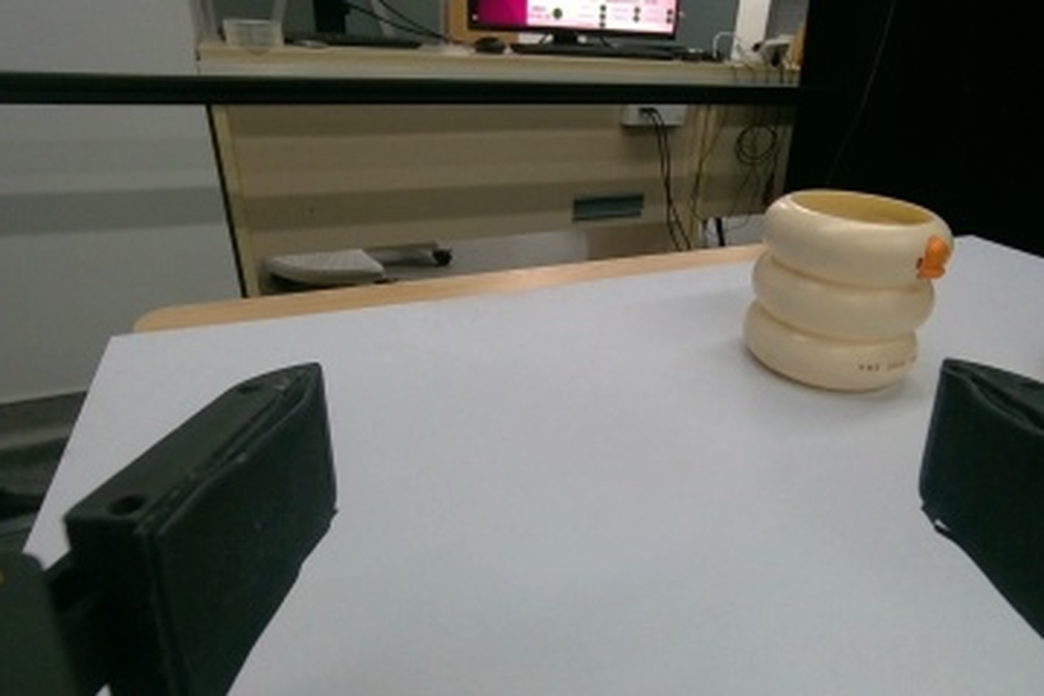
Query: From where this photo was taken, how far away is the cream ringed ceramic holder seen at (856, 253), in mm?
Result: 326 mm
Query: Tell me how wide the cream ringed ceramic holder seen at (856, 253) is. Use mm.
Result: 97 mm
